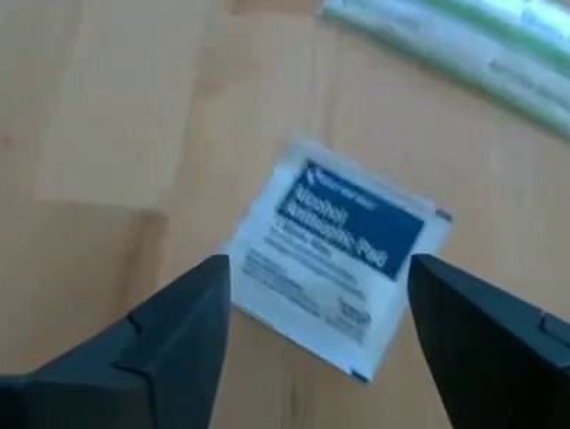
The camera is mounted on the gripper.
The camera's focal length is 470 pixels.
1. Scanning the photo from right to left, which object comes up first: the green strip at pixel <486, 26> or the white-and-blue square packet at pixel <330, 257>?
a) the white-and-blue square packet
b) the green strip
b)
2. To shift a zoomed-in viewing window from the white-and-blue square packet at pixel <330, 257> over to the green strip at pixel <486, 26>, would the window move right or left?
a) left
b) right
b)
